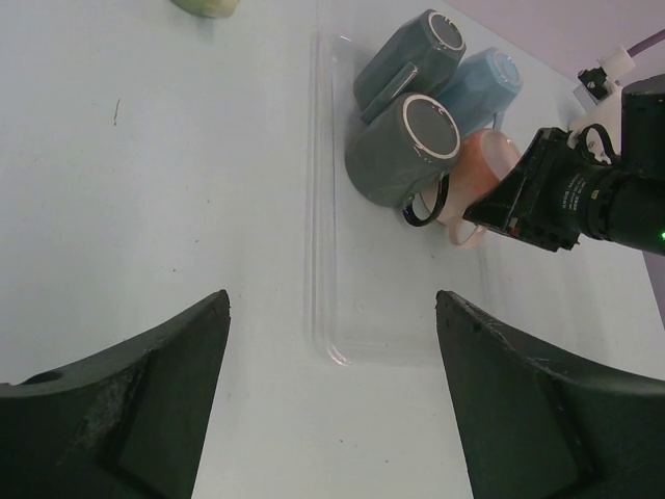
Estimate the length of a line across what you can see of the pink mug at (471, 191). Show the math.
Physical size ≈ 12.8 cm
Endpoints: (450, 239), (500, 131)
Size in the image = √((500 - 450)² + (239 - 131)²) = 119 px
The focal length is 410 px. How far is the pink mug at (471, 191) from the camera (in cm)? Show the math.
Distance = focal length · physical size / size in the image = 410 · 12.8 / 119 = 44.1 cm
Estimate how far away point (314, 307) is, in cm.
36.1
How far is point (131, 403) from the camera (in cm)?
8.0
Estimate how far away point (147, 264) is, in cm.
30.1
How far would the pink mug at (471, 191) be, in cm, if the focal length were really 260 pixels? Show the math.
Distance = focal length · physical size / size in the image = 260 · 12.8 / 119 = 28.0 cm
